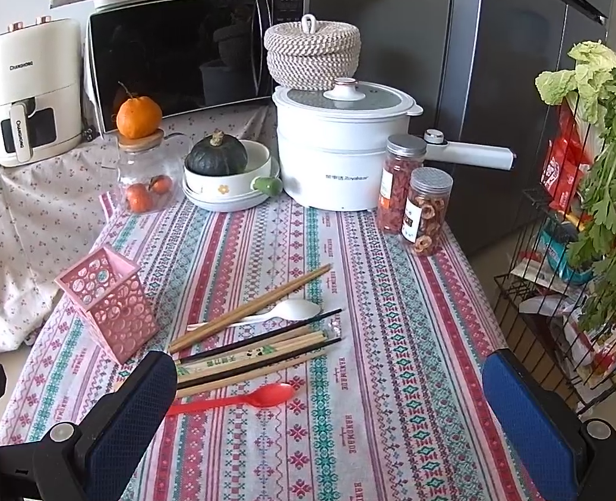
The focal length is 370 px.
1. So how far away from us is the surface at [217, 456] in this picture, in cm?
It's 28.7 cm away.
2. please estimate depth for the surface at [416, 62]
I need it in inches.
Approximately 26.5 in.
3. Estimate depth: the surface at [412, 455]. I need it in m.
The camera is 0.283 m from the surface at [412, 455].
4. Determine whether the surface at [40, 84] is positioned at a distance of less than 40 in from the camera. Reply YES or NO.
YES
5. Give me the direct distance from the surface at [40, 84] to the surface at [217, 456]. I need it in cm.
Straight line: 71.3 cm.
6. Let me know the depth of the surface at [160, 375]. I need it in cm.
Approximately 9.7 cm.
